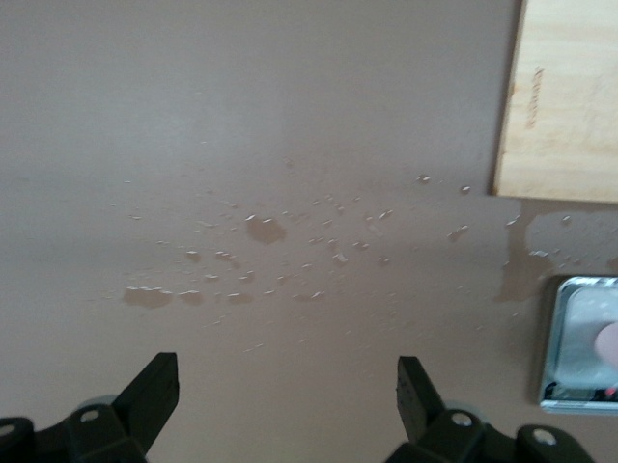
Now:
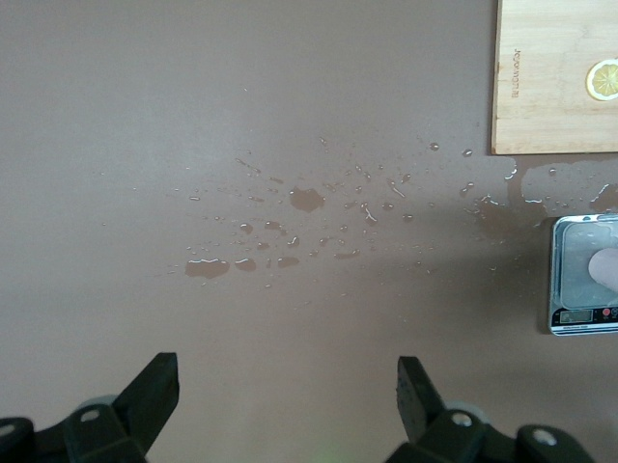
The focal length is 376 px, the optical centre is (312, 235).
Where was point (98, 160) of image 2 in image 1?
[24, 164]
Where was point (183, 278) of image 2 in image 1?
[120, 305]
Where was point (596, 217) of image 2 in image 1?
[613, 281]
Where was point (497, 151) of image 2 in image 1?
[501, 193]
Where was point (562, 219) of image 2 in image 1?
[571, 280]
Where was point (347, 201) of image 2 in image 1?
[313, 235]
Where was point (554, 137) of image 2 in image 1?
[573, 181]
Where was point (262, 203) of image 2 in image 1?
[212, 229]
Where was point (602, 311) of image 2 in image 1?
[604, 390]
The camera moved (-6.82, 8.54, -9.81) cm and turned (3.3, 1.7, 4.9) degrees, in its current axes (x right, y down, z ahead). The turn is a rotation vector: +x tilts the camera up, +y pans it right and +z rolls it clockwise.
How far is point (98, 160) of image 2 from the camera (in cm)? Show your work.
Same point in image 1: (24, 164)
Lens distortion: small
With the camera's turn undone = (24, 164) rotated by (-3.3, -1.7, -4.9) degrees = (4, 210)
Disparity in x = 4 - 98 = -94 px
Pixels from centre = 4 - 312 = -308 px
Depth = (focal length × move right - pixels from centre × move ahead) / disparity = (376 × (-6.82) - (-308) × (-9.81)) / (-94) = (-2564.32 - 3021.48) / (-94) = -5585.8 / (-94) = 59.4 cm
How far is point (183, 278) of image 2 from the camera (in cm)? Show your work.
Same point in image 1: (120, 305)
Lens distortion: small
With the camera's turn undone = (120, 305) rotated by (-3.3, -1.7, -4.9) degrees = (111, 346)
Disparity in x = 111 - 183 = -72 px
Pixels from centre = 111 - 312 = -201 px
Depth = (focal length × move right - pixels from centre × move ahead) / disparity = (376 × (-6.82) - (-201) × (-9.81)) / (-72) = (-2564.32 - 1971.81) / (-72) = -4536.13 / (-72) = 63.0 cm
